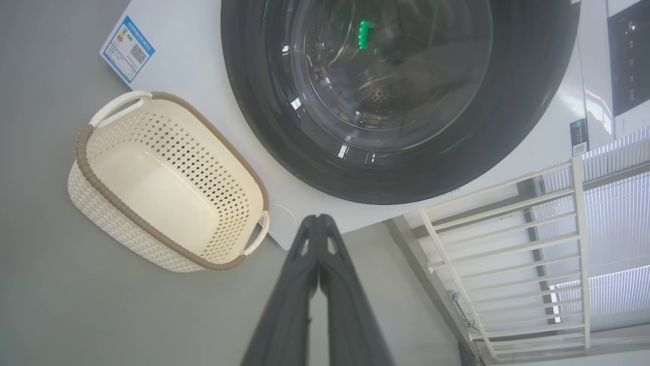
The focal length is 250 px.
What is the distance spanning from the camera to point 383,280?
112.9 centimetres

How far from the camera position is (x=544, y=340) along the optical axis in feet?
5.060

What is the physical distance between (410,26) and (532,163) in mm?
299

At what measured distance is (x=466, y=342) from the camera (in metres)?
1.586

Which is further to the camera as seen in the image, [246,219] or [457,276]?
[457,276]

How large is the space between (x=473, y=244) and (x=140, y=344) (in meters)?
1.563

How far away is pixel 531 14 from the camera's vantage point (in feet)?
0.897

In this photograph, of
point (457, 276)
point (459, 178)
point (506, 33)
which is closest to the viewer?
point (506, 33)

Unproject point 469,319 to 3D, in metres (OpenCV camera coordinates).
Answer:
(0.978, 0.965, 1.625)

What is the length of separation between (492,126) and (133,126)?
1.794 ft

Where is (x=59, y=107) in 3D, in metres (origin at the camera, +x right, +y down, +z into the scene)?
(-0.416, -0.110, 0.369)

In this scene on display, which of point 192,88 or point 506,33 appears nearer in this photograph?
point 506,33

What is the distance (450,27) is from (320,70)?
0.196 m

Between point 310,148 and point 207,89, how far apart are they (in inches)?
8.11

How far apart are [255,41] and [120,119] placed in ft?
0.708

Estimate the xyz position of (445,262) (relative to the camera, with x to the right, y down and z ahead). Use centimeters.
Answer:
(74.1, 52.4, 150.2)

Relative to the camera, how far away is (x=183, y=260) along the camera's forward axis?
1.127ft

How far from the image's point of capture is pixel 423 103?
0.400 m

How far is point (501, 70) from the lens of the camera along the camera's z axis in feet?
1.051

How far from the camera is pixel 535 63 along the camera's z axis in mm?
296

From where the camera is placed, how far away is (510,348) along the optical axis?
1.648 meters

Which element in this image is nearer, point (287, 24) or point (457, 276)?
point (287, 24)

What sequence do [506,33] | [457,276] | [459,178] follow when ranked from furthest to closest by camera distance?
[457,276] → [459,178] → [506,33]
